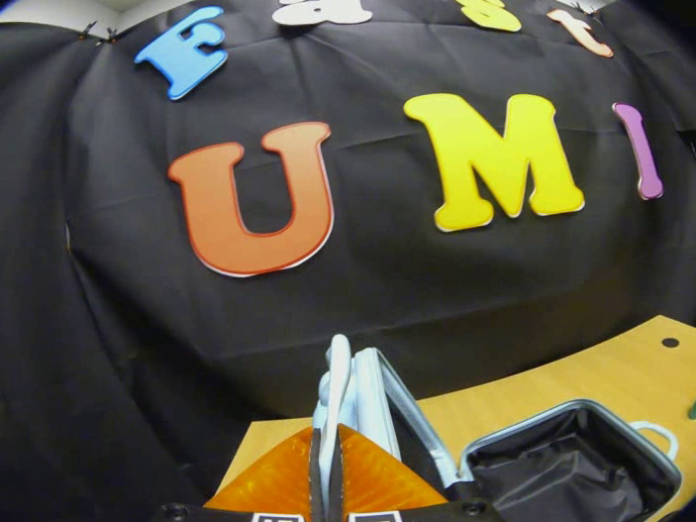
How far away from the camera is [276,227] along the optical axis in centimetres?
51.6

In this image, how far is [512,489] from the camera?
0.801 ft

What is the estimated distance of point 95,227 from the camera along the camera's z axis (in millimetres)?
485

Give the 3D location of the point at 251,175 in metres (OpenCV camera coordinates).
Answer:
(-0.165, -0.173, 0.522)

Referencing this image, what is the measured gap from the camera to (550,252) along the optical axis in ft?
1.648

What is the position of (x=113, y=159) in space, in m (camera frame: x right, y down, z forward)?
(-0.479, -0.259, 0.498)

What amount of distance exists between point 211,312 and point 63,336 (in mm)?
340

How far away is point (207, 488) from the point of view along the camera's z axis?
535 mm

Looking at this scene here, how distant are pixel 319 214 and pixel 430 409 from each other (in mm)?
430

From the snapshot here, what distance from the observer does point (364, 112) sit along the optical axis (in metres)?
0.518

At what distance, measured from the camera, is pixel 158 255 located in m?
0.515

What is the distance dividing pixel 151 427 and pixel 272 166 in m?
0.676

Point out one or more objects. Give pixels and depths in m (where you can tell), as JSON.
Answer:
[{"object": "wooden table", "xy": [588, 378], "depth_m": 0.433}, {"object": "pale handle", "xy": [337, 382]}, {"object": "suitcase lid", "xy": [381, 406]}]

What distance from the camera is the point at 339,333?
0.513 metres

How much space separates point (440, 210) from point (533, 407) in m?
0.412
